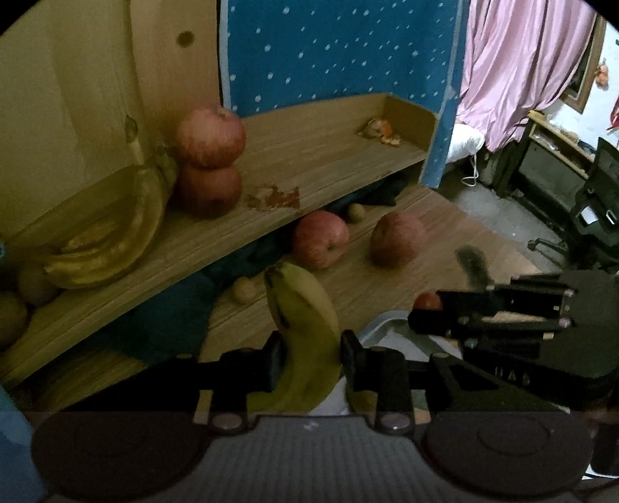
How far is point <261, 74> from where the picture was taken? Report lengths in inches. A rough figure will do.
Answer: 11 inches.
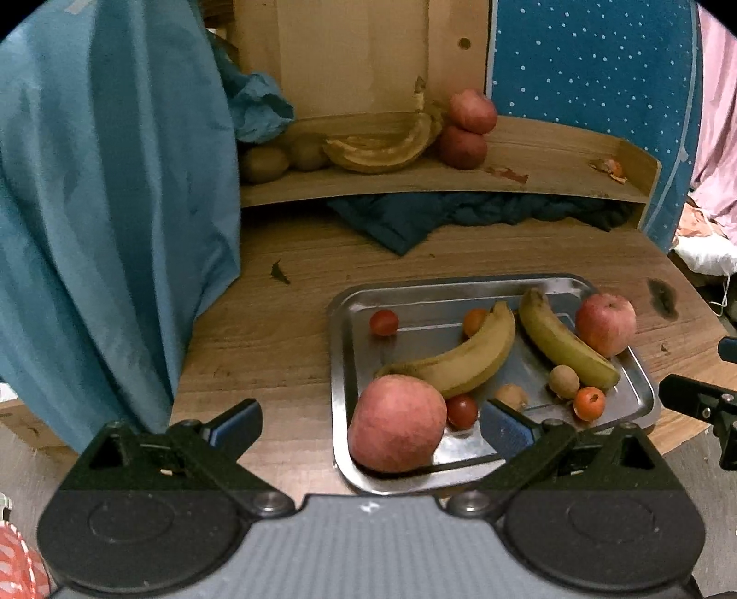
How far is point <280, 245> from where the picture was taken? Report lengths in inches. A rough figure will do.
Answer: 17 inches.
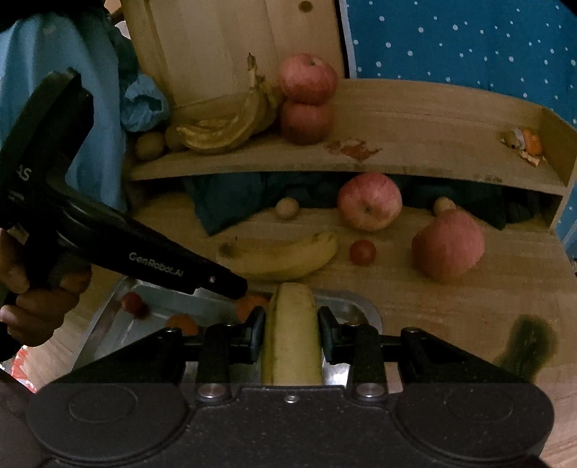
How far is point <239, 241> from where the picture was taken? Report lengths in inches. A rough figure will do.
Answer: 13 inches.
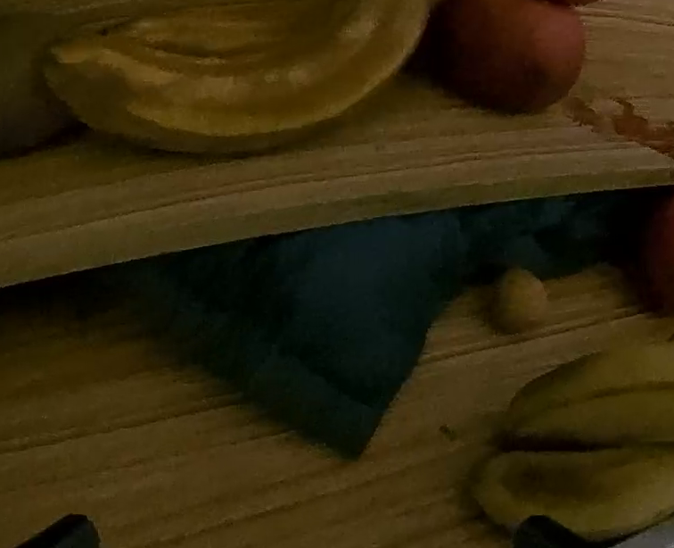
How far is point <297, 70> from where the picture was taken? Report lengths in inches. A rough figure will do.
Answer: 9 inches.
